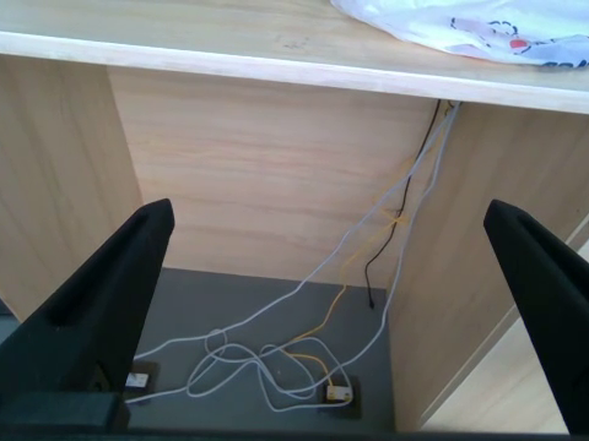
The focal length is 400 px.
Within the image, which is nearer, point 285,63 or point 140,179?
point 285,63

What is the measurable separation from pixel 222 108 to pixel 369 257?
608mm

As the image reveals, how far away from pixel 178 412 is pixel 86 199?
60.4cm

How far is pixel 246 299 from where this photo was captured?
4.222 ft

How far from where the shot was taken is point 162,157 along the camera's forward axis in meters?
1.052

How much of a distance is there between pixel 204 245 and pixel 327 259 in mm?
381

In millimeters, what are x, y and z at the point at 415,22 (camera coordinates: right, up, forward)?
(104, 169, 351)

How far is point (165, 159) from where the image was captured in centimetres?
105.8

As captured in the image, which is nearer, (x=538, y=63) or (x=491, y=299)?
(x=538, y=63)

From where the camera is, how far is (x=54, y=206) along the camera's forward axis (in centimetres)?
77.1

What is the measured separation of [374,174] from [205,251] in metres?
0.594

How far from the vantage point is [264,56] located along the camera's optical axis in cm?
33.0

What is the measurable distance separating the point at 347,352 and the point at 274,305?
0.864 feet

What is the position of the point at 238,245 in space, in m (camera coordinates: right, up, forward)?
(-0.170, -0.079, 1.262)

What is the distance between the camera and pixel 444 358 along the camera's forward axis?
2.626 ft

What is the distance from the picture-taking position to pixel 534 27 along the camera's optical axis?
1.101 feet

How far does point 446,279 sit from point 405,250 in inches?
12.30

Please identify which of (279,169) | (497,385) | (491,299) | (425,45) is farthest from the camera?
(279,169)

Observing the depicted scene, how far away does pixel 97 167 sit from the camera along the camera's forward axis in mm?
908

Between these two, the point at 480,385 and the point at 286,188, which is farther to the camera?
the point at 286,188

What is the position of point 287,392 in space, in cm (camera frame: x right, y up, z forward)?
(-1.7, -47.1, 110.8)

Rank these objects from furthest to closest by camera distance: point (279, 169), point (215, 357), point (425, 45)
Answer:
point (215, 357)
point (279, 169)
point (425, 45)

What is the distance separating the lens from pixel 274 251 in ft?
4.169
